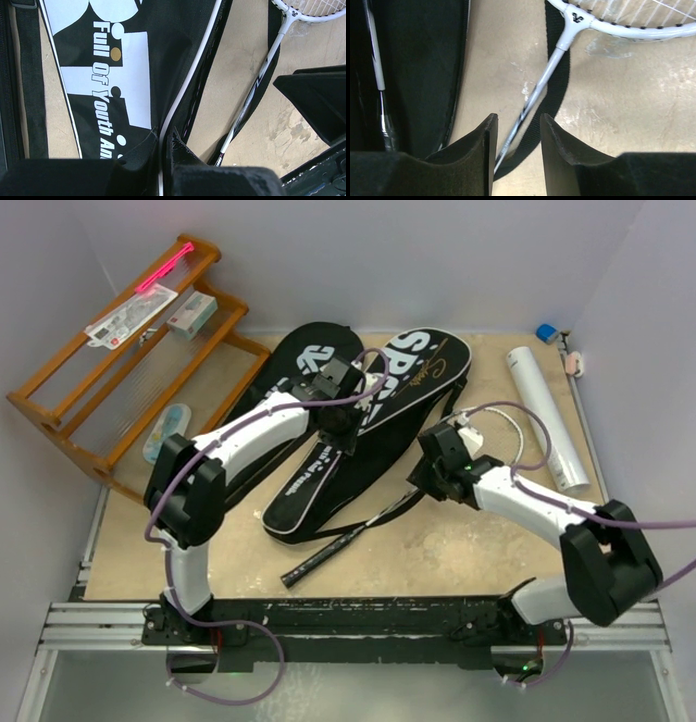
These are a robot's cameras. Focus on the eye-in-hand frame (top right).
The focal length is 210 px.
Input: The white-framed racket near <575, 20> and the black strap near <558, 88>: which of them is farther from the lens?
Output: black strap
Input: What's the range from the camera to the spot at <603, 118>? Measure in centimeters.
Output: 17.5
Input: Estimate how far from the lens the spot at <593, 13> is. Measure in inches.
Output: 5.9
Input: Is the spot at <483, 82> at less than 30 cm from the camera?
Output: Yes.
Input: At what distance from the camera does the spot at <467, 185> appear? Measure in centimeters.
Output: 6.2
